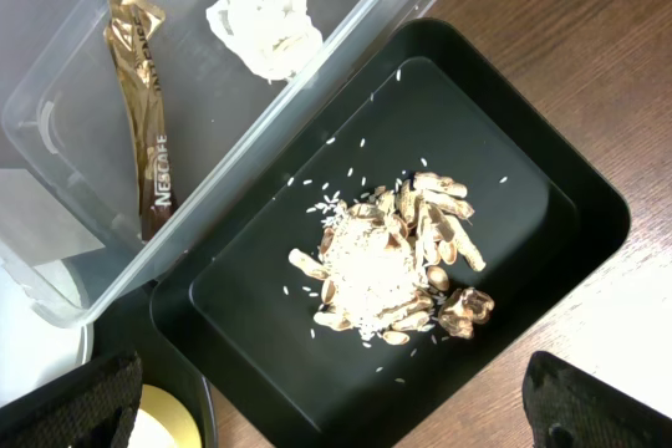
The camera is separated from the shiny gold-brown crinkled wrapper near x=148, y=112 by 27.4 centimeters.
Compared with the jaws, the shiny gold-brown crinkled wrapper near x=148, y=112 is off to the left.
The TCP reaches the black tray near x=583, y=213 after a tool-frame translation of 17.2 centimeters right, 3.7 centimeters down and 18.2 centimeters forward.
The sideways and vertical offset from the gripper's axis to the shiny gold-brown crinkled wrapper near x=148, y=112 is 12.5 centimeters left and 2.6 centimeters up.
